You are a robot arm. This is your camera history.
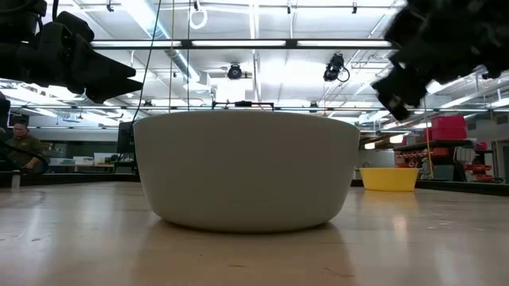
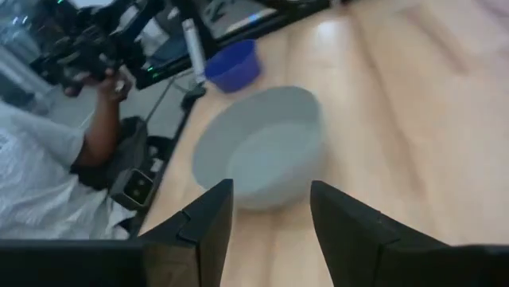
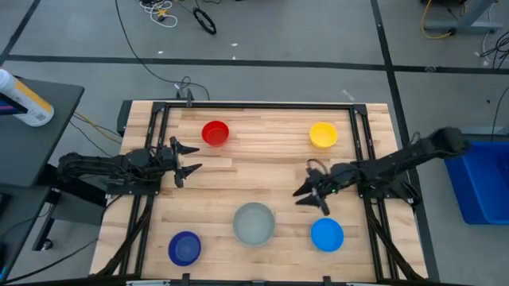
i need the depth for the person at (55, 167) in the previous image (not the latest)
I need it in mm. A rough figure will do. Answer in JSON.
{"answer_mm": 697}
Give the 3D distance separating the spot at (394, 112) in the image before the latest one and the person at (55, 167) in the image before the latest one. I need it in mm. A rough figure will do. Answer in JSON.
{"answer_mm": 811}
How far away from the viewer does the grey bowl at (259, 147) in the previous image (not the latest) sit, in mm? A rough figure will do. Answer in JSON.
{"answer_mm": 362}
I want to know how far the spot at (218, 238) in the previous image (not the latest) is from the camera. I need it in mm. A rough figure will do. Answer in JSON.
{"answer_mm": 79}
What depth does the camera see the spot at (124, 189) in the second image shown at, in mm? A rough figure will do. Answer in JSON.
{"answer_mm": 352}
